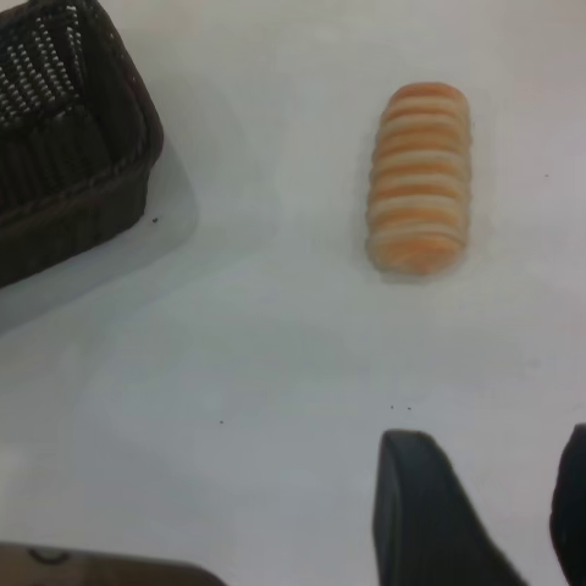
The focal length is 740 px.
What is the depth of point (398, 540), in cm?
10.5
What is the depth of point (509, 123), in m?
0.52
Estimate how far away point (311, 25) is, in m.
0.61
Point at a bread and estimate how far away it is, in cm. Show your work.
Pixel: (420, 177)
Endpoints: (370, 174), (470, 183)
Apparent size = √((470 - 370)² + (183 - 174)²) = 100 px
True size ≈ 6.3 cm
Depth = focal length × true size / apparent size = 740 × 6.3 / 100 = 46.6 cm
